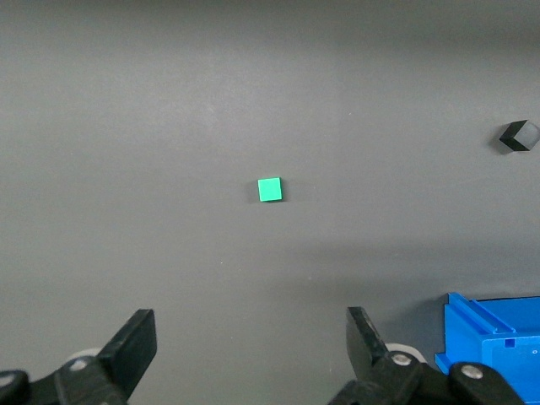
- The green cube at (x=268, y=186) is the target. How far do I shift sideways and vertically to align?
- 0.1 inches right / 2.4 inches up
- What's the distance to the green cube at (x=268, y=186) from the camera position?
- 21.3 inches
